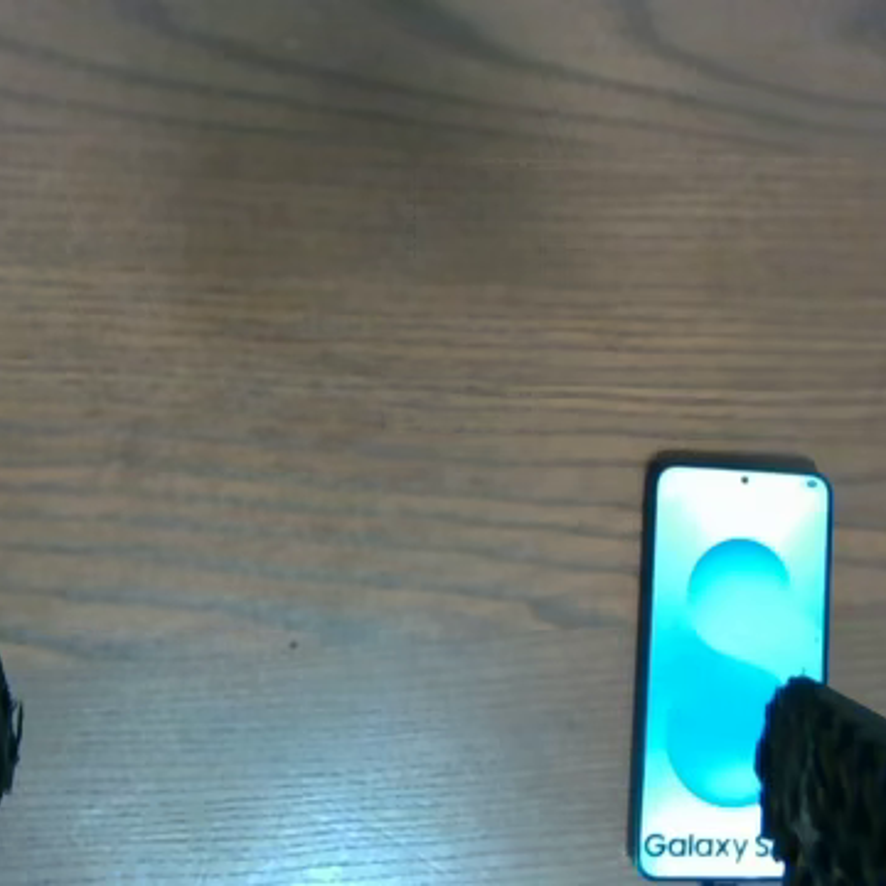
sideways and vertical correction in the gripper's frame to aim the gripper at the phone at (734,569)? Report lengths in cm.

Shift 13.4 centimeters right and 10.6 centimeters down.

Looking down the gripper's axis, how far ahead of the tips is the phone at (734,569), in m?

Looks like 0.184 meters.

